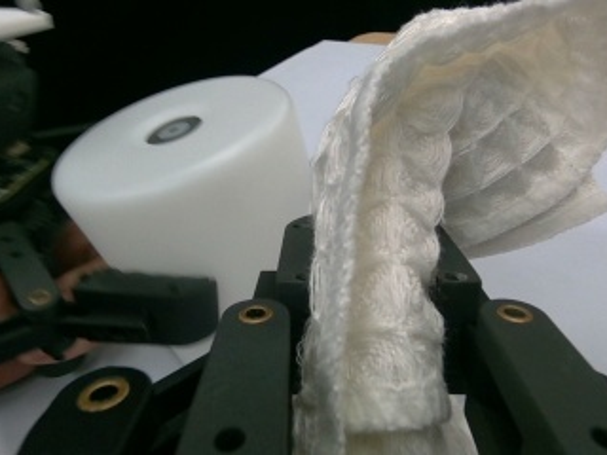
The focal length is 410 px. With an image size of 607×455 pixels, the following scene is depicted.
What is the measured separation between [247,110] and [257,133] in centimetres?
1.8

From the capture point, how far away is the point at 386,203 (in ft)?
0.265

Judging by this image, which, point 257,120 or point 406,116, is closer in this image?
point 406,116

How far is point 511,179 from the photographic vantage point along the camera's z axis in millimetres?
112

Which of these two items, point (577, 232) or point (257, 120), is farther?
point (577, 232)

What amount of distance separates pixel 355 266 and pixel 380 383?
21 millimetres

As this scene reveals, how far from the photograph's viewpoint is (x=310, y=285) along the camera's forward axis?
7.9cm

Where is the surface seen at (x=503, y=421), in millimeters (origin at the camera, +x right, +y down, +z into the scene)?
(31, 30, 62)

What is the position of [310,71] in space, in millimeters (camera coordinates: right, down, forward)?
(9, -198, 521)

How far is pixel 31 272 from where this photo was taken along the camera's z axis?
0.145 metres

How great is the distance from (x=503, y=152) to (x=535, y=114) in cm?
1.2

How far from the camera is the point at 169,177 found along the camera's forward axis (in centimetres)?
12.9

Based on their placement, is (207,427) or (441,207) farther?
(441,207)

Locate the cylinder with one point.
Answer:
(183, 179)

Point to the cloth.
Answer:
(496, 122)

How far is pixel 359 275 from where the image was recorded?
0.247ft

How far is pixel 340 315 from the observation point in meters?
0.068

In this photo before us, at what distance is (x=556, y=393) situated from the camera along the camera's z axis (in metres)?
0.052

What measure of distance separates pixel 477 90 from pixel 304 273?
5.9 centimetres
